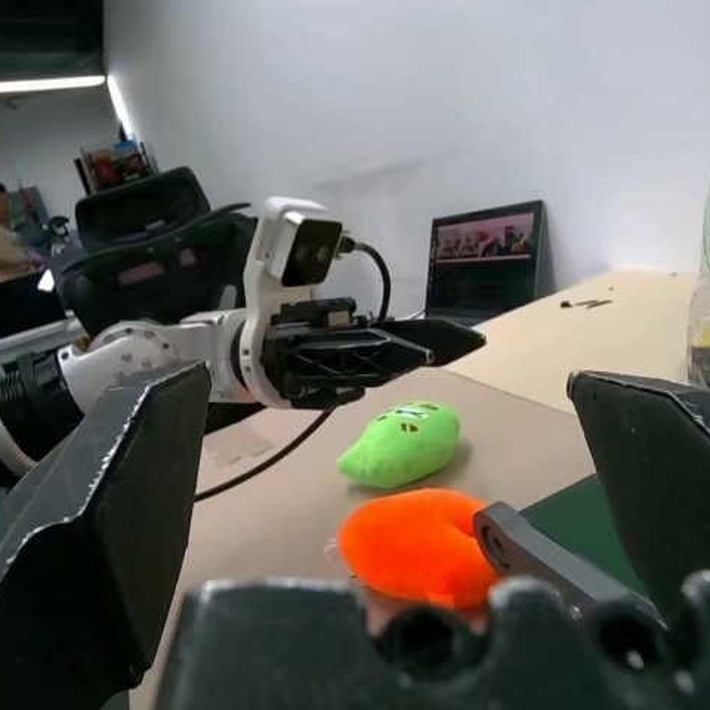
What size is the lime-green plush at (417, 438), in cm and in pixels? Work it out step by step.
True size ~ 11.0 cm
Edge pixels: (337, 468), (461, 423)
Apparent size = sqrt((461 - 337)**2 + (468 - 423)**2) = 132 px
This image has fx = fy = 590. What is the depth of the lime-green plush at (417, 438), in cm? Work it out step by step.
Depth = focal length * true size / apparent size = 590 * 11.0 / 132 = 49.2 cm
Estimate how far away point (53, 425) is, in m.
0.325
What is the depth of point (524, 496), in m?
0.429
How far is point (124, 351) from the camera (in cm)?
33.8
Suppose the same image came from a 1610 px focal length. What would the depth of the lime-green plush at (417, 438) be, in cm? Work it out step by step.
Depth = focal length * true size / apparent size = 1610 * 11.0 / 132 = 134.2 cm
